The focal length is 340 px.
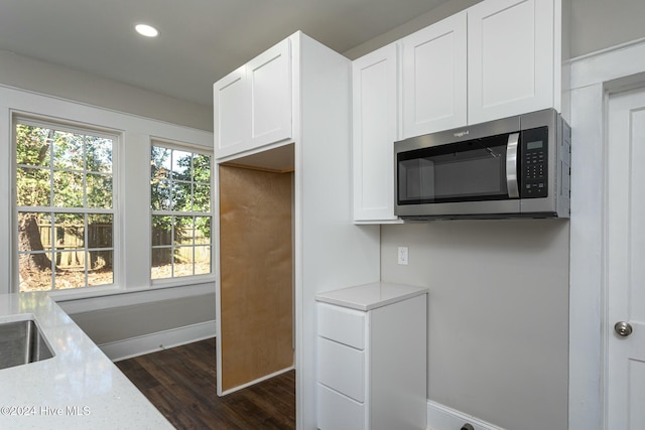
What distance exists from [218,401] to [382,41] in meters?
2.97

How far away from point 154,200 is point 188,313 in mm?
1323

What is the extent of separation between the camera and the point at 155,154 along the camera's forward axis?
3.79 meters

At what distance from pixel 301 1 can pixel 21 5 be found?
187 cm

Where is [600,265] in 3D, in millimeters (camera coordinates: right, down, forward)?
(1330, 241, 1641)

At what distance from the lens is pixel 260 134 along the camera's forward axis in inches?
87.3

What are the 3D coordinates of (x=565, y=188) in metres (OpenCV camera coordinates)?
(1.15, -0.12, 1.62)

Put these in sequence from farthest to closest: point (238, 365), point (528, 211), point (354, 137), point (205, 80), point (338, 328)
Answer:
point (205, 80) > point (238, 365) > point (354, 137) > point (338, 328) > point (528, 211)

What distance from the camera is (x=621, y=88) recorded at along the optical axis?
167 cm

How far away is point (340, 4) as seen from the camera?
7.33 ft

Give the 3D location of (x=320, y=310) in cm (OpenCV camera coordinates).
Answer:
(-1, 56, 201)

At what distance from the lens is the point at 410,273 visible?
237 centimetres

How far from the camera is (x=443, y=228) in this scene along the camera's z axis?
221cm

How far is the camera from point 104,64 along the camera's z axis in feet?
10.2

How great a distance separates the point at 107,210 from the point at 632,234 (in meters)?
4.07

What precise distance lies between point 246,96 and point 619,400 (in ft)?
8.92

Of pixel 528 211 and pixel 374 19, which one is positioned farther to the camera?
pixel 374 19

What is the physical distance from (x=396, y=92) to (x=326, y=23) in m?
0.86

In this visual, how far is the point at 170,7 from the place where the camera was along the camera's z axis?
2.28 metres

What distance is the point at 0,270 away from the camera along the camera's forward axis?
2.79 meters

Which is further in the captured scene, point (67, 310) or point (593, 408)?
point (67, 310)

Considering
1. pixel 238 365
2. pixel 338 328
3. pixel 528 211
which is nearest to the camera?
pixel 528 211

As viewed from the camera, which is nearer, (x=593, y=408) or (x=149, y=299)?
(x=593, y=408)
